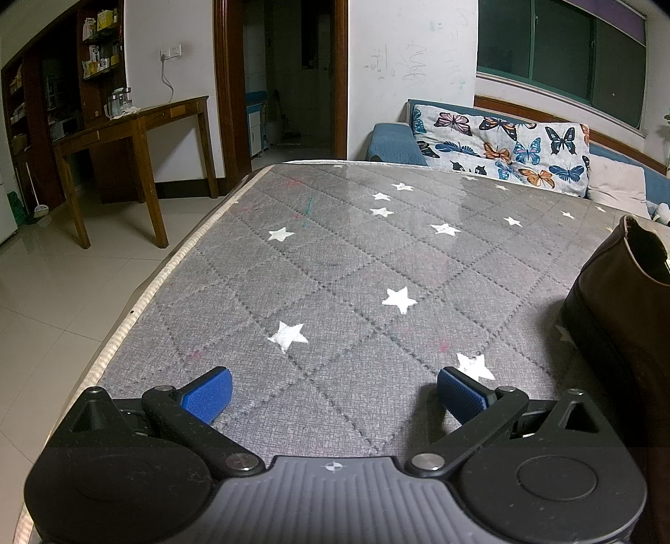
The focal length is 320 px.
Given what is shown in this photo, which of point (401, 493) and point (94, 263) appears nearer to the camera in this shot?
point (401, 493)

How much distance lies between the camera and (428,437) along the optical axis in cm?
12.7

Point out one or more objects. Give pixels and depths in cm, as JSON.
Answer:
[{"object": "grey star-printed table cover", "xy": [334, 270], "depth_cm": 23.7}]

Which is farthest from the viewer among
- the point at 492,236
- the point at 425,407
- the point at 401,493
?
the point at 492,236

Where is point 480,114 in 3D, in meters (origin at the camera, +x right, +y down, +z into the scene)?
(0.830, -0.924, 1.536)

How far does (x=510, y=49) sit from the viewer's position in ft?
6.10

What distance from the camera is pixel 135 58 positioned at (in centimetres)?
165.3

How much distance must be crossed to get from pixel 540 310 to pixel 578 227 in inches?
9.39

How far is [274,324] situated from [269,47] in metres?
4.22

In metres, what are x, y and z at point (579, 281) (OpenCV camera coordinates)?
(0.168, 0.003, 0.172)

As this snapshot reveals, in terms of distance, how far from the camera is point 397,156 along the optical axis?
114.6cm

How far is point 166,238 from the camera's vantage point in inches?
65.96

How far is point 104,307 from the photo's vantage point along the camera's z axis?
1.25 meters

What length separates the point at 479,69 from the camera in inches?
79.48

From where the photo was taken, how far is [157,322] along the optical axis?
18.9 cm

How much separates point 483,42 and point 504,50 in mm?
194

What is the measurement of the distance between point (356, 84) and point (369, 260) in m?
1.86

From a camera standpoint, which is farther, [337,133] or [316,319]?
[337,133]
